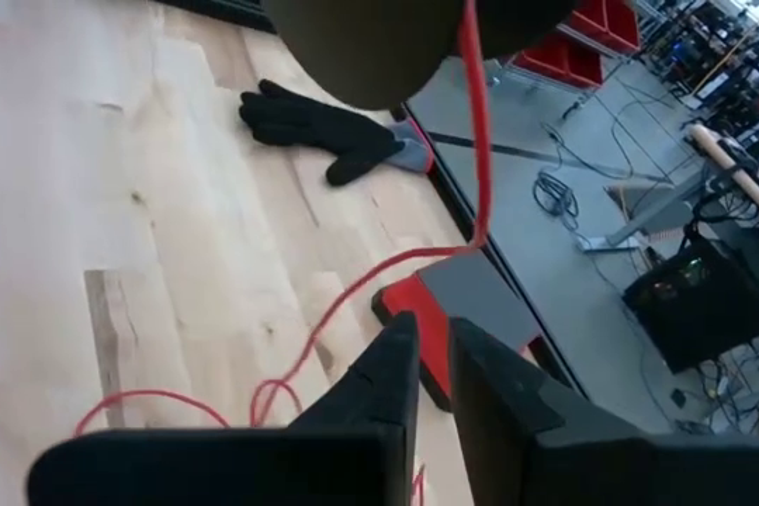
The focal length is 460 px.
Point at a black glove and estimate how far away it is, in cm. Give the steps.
Position in the image: (287, 118)
Edge pixels: (247, 92), (375, 165)
Size in pixels = sqrt((375 - 247)^2 + (165 - 92)^2) = 147 px
Real size: about 14.4 cm
Distance = focal length * real size / size in pixels = 460 * 14.4 / 147 = 45.1 cm
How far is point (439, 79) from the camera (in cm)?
276.1
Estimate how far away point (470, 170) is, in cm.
229.8
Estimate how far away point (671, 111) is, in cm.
529.5
